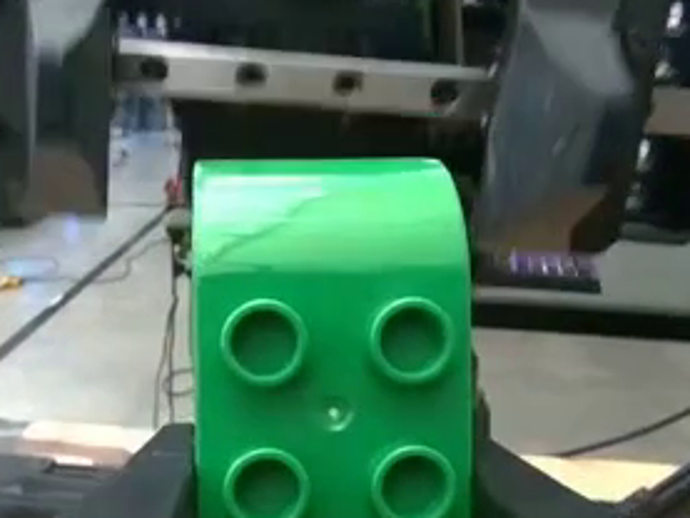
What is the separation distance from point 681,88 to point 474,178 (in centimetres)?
4.8

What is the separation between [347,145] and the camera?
176mm

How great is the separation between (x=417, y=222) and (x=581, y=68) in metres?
0.070

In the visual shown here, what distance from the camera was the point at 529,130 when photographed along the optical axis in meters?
0.151

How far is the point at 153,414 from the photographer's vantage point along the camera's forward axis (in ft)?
8.965

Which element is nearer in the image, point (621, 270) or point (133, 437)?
point (133, 437)

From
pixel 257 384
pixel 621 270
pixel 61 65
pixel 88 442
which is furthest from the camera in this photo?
pixel 621 270

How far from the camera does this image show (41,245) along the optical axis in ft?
15.706

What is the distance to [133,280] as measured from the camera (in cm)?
421.4

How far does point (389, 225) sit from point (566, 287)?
41.32 inches

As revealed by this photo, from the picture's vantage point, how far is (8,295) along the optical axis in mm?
3897

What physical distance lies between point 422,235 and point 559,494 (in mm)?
32

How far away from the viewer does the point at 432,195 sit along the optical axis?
0.325 ft

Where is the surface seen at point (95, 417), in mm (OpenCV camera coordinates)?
(-863, 546, 2686)

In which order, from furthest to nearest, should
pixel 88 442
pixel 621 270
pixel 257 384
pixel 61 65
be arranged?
pixel 621 270, pixel 88 442, pixel 61 65, pixel 257 384

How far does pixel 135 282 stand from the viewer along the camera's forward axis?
4.167m

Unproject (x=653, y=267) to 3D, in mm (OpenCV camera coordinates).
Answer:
(447, 16, 1246)

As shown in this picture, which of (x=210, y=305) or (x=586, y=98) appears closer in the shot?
(x=210, y=305)

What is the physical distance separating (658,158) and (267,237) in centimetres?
12.7

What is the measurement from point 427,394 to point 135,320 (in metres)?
3.676

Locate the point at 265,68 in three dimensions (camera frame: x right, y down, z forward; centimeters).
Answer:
(-1.7, -3.9, 17.2)

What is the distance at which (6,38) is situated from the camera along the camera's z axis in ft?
0.483

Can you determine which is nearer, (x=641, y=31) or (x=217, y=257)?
(x=217, y=257)
